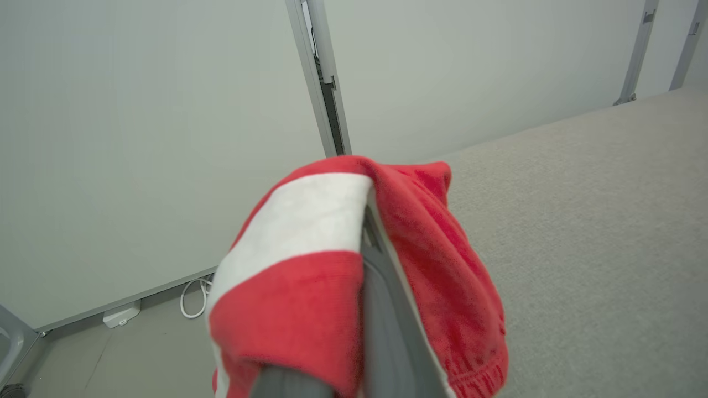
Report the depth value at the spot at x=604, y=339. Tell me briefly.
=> Around 19.8 centimeters.
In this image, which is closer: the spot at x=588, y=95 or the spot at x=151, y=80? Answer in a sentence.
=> The spot at x=151, y=80 is nearer the lens.
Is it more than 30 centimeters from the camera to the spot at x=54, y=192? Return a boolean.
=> True
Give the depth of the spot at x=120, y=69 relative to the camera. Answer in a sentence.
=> I'd estimate 51.0 centimeters.
